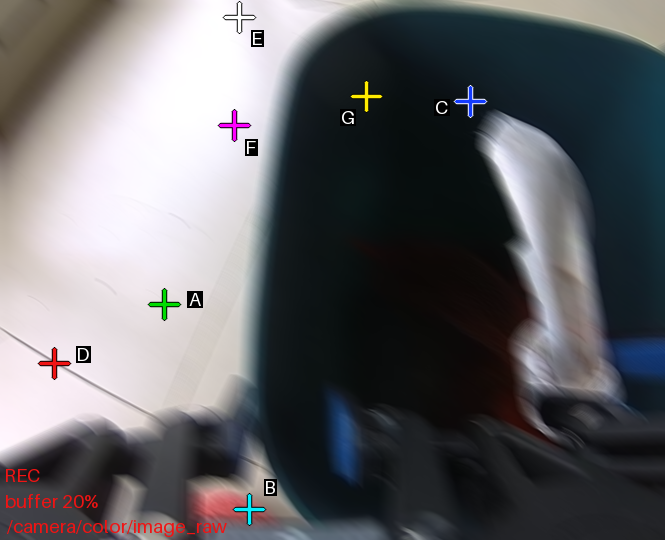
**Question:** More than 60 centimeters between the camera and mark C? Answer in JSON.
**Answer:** {"result": false}

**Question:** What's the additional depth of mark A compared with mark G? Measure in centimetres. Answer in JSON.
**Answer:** {"result_cm": 24.6}

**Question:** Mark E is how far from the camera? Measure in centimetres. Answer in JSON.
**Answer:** {"result_cm": 64.7}

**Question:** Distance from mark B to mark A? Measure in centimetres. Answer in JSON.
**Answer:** {"result_cm": 24.3}

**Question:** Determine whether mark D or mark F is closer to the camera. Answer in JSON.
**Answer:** {"result": "mark D"}

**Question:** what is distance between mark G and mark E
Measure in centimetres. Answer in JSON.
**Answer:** {"result_cm": 52.0}

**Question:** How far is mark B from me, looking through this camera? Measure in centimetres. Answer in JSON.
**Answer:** {"result_cm": 37.8}

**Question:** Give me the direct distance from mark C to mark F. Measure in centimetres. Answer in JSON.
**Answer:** {"result_cm": 38.5}

